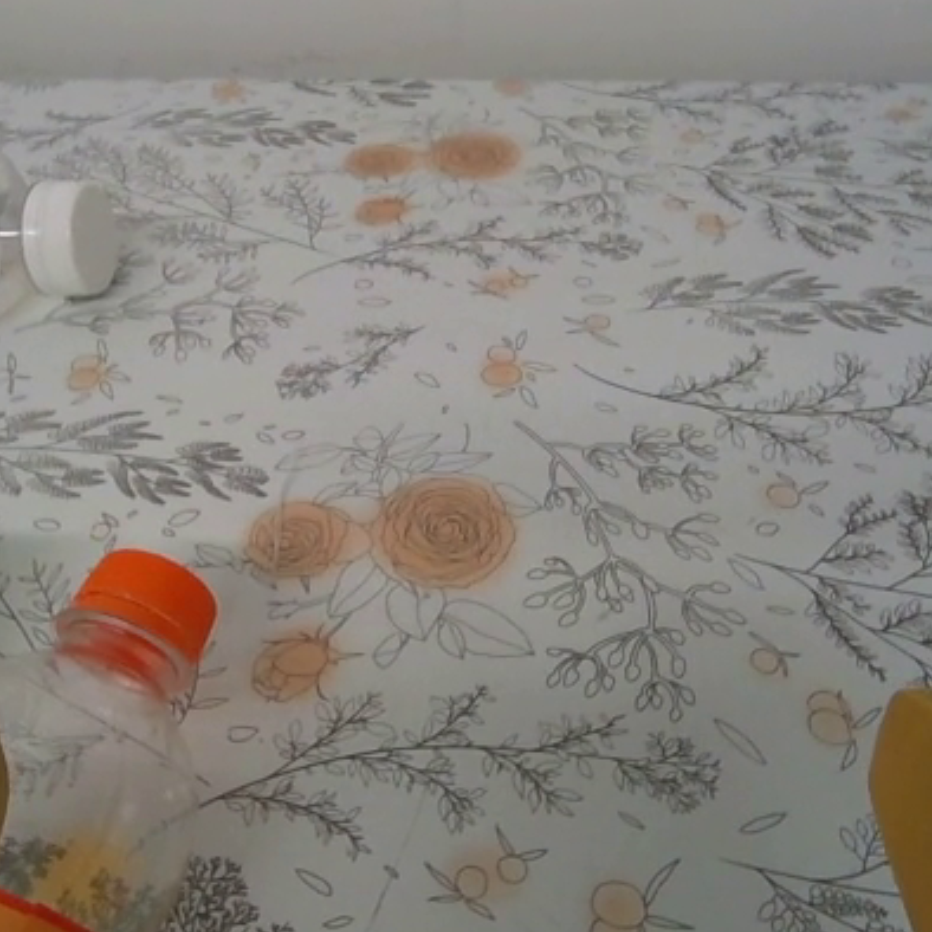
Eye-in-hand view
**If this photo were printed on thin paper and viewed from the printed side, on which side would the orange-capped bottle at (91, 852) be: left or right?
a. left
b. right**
a.

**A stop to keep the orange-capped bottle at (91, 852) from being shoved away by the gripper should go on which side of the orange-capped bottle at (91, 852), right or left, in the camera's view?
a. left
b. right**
a.

